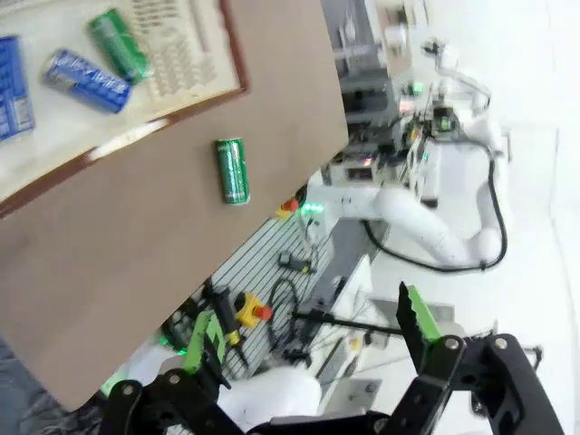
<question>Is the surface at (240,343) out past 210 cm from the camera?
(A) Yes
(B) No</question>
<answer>B</answer>
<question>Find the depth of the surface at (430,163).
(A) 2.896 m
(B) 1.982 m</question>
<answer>A</answer>
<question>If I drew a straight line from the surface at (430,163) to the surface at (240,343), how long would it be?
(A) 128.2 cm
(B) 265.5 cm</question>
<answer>B</answer>
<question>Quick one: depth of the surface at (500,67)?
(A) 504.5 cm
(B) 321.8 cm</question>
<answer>B</answer>
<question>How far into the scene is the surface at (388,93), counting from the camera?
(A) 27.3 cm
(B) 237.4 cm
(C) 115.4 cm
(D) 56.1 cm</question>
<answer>B</answer>
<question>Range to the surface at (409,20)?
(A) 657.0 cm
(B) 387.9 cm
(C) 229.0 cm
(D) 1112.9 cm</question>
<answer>C</answer>
